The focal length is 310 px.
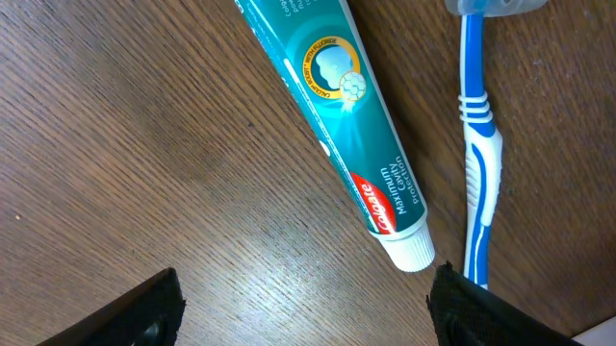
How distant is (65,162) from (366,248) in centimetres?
11.5

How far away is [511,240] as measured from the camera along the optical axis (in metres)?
0.135

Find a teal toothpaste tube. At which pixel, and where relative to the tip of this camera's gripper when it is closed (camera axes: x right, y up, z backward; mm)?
[336, 106], offset (8, 52, 12)

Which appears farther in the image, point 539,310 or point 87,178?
point 539,310

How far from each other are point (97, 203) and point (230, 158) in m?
0.052

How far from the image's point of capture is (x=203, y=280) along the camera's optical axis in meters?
0.132

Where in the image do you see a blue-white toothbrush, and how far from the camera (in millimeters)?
[478, 153], 103 millimeters

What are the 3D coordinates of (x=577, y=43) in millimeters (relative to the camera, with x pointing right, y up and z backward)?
(86, 42, -99)

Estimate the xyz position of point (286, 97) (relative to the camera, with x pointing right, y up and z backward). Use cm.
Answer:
(-0.7, 2.4, -10.1)

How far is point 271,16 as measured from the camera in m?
0.076

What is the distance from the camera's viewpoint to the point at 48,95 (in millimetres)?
95

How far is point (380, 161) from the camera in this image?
9.1 cm

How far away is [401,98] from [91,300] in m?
0.150

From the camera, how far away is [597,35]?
0.099 meters

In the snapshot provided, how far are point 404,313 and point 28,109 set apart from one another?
170mm

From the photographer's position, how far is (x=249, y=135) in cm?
10.5

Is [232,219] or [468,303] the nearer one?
[468,303]

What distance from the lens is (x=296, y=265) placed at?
0.132 metres

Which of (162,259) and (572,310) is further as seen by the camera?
(572,310)
